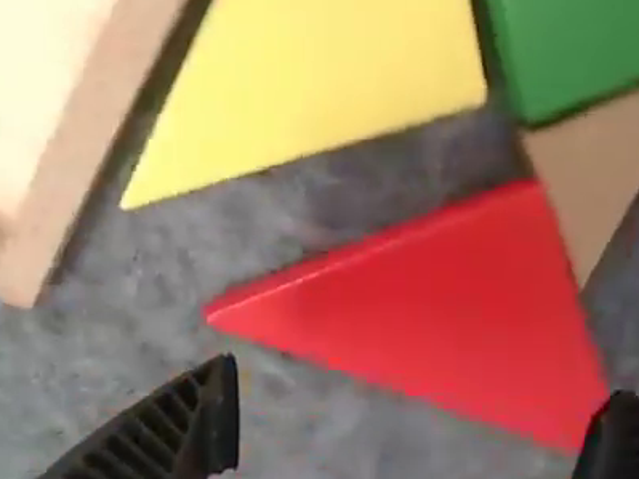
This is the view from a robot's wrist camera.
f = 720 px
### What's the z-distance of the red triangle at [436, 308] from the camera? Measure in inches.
5.5

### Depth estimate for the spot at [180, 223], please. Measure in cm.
14.2

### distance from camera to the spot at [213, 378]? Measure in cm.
12.1

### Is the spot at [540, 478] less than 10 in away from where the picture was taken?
yep

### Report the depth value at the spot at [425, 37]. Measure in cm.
12.3

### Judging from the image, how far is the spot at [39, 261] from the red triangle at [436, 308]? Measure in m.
0.077

